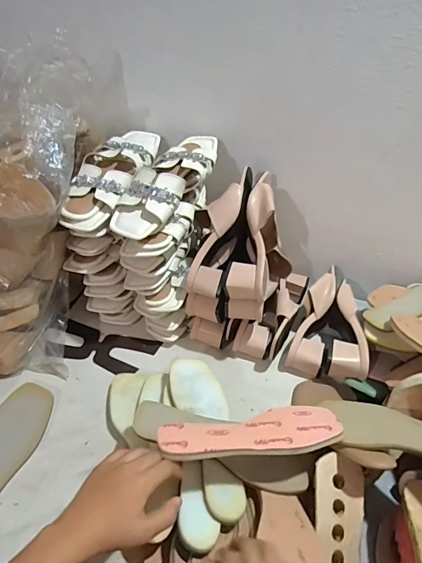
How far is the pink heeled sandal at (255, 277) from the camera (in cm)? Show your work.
Edges: (269, 174), (231, 318)
Physical span ≈ 25.9 cm
Span in pixels = √((269 − 231)² + (318 − 174)²) = 149 px
Focal length ≈ 390 px
Depth = focal length × physical span ÷ span in pixels = 390 × 25.9 ÷ 149 = 67.8 cm
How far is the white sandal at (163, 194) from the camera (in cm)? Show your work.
Edges: (209, 136), (118, 235)
Physical span ≈ 21.7 cm
Span in pixels = √((209 − 118)² + (235 − 136)²) = 134 px
Depth = focal length × physical span ÷ span in pixels = 390 × 21.7 ÷ 134 = 63.2 cm
